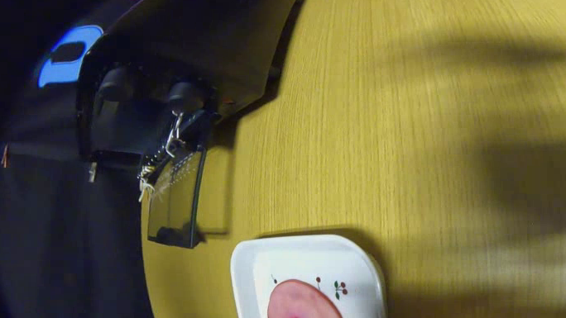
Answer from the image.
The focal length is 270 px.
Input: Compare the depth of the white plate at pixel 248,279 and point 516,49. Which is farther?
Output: white plate at pixel 248,279
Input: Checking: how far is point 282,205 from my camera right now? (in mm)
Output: 207
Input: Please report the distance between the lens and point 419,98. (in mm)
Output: 141
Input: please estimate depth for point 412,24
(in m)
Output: 0.160
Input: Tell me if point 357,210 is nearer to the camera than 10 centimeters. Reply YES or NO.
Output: NO
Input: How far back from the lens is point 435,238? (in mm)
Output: 116
